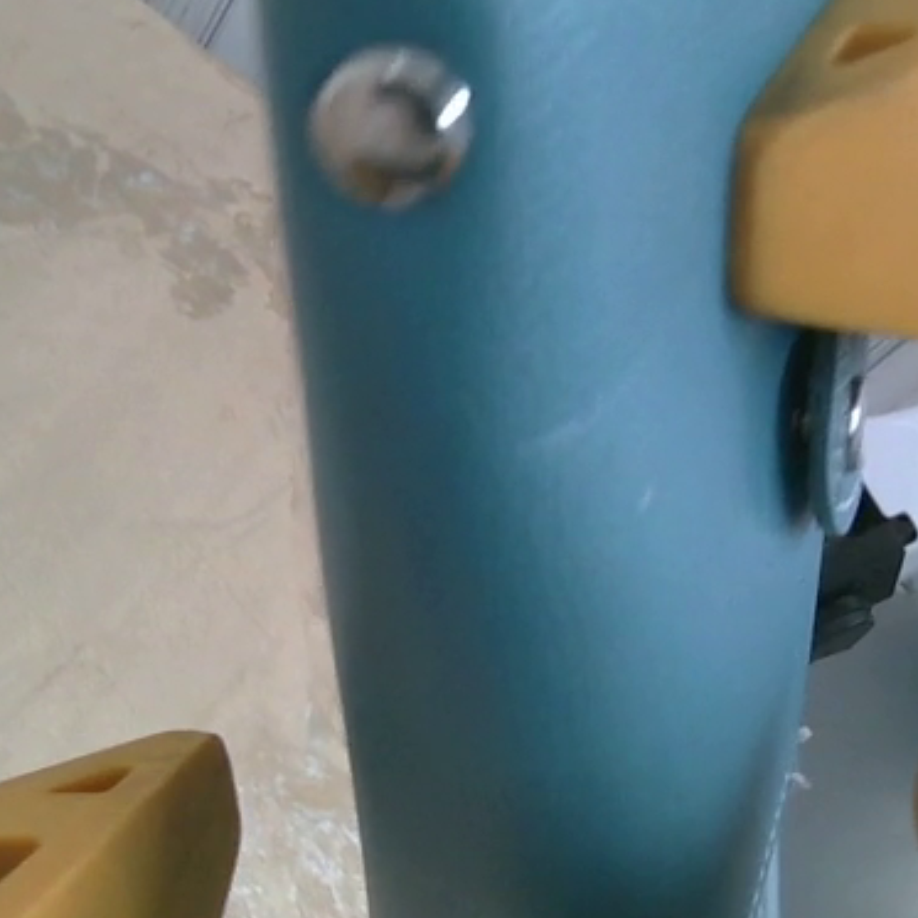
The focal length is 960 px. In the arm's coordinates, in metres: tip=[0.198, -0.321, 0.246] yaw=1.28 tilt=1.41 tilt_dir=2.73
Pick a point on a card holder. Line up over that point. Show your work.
Card holder: pixel (520, 444)
Where the gripper would land: below the image
Offset right in the image ≈ -0.030 m
Offset up in the image ≈ -0.006 m, after correcting for the viewing angle (in raw pixels, the point is above the landing spot)
Image right, in the arm's axes = (cos(yaw), sin(yaw)) = (cos(1.28), sin(1.28)) = (0.287, 0.958)
Image up, in the arm's axes = (-sin(yaw), cos(yaw)) = (-0.958, 0.287)
Move = offset right × image right + offset up × image up = -0.030 × (0.287, 0.958) + (-0.006) × (-0.958, 0.287) = (-0.003, -0.030) m
Goal = tip + move = (0.198, -0.321) + (-0.003, -0.030) = (0.195, -0.351) m
Distance to move = √((-0.003)² + (-0.030)²) = 0.030 m
Lined up already (within 0.02 m)? 0.030 ≥ 0.02, so no
